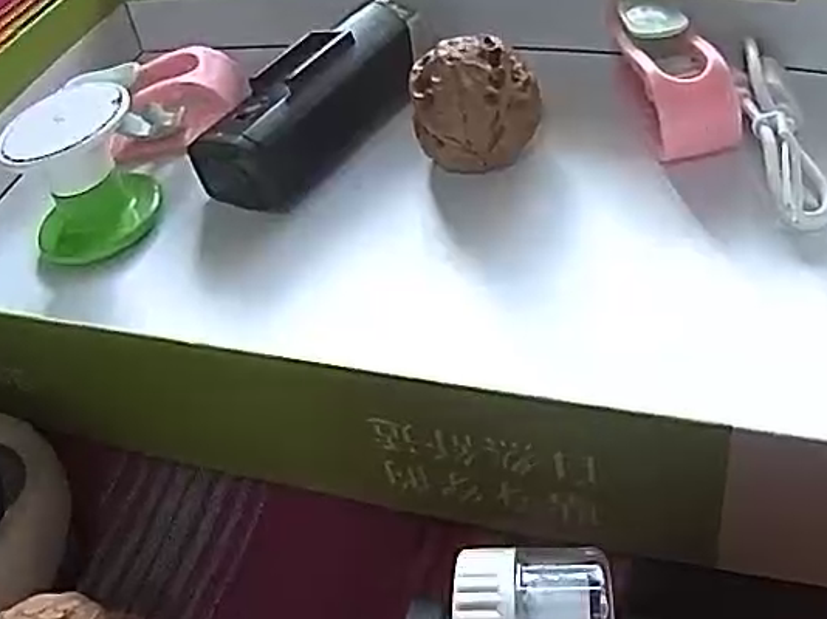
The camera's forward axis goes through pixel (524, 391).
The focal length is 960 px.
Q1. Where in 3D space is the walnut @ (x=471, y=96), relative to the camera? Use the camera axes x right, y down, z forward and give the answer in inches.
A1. (-0.4, -2.4, 7.6)

